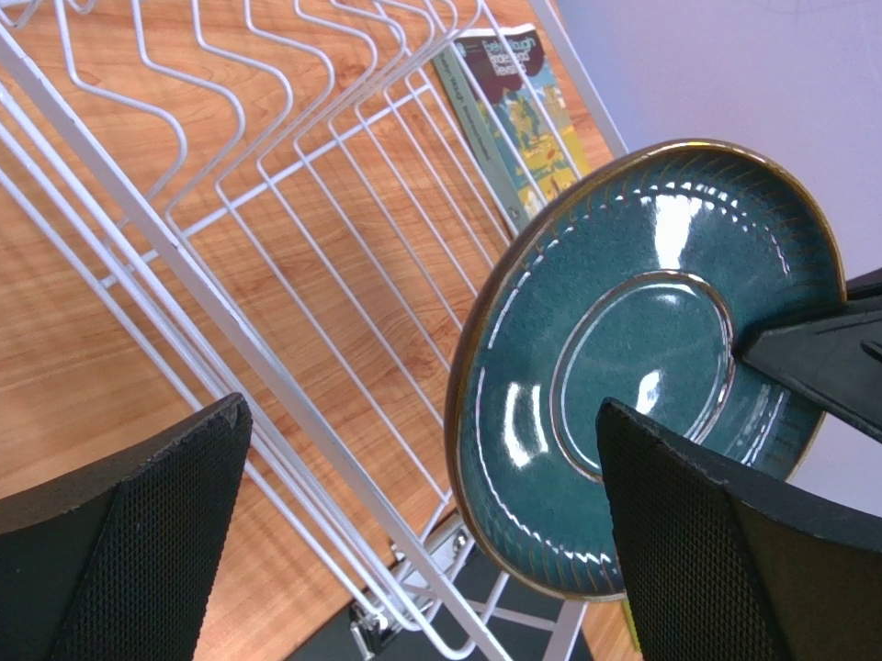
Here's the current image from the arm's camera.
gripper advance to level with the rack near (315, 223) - 7.5 inches
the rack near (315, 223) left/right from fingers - left 2.5 inches
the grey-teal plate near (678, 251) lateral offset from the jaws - right 2.9 inches
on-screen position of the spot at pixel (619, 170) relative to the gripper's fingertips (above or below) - above
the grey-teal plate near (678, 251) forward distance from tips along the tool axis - 1.9 inches
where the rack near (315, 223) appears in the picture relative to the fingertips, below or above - above
